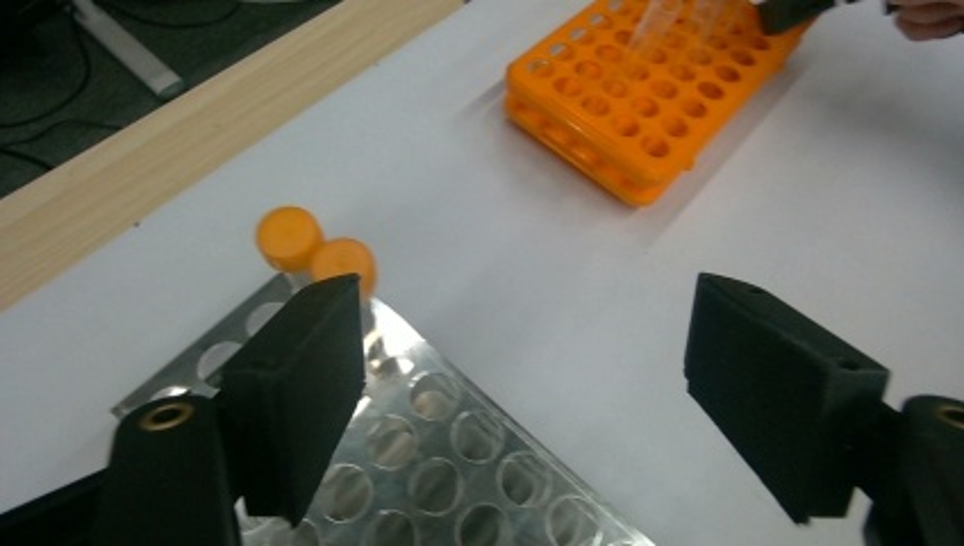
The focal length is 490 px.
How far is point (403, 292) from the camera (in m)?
0.292
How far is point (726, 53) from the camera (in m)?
0.333
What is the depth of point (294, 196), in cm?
31.6
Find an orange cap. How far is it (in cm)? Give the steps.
Pixel: (289, 235)
Edge pixels: (258, 240), (321, 240)
Span in the image = 321 − 258 = 63 px
Physical span ≈ 2.0 cm
Distance = focal length × physical span / span in the image = 490 × 2.0 / 63 = 15.6 cm
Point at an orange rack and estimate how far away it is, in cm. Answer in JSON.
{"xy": [621, 103], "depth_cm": 30.5}
